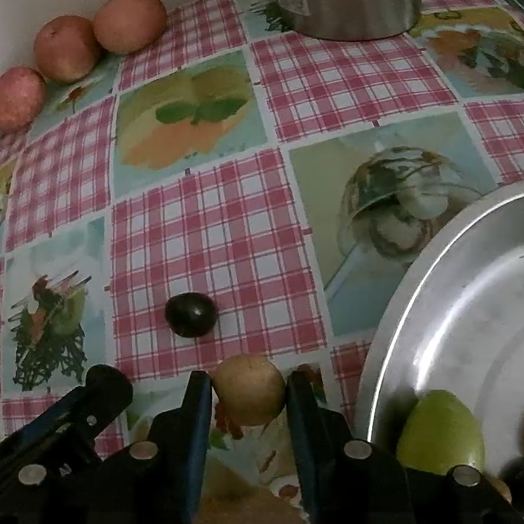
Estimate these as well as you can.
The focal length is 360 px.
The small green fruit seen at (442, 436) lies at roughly 12 cm from the camera.
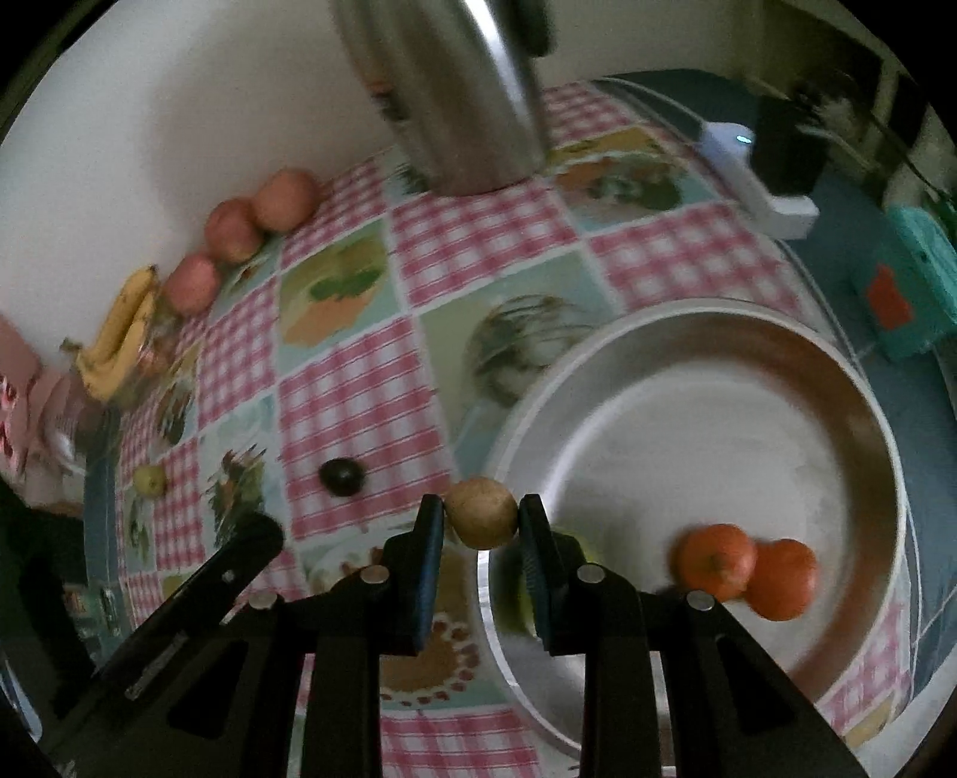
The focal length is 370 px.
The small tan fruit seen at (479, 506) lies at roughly 12 cm from the camera.
